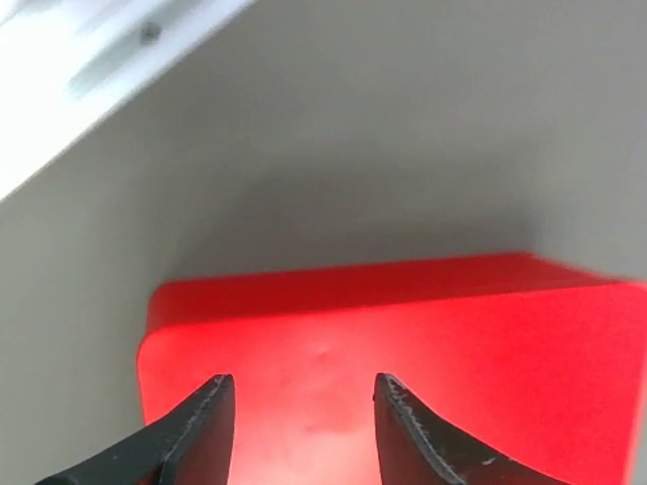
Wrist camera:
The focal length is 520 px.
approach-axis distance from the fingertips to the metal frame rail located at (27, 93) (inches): 5.1
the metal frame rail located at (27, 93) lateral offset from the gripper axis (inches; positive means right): -4.6
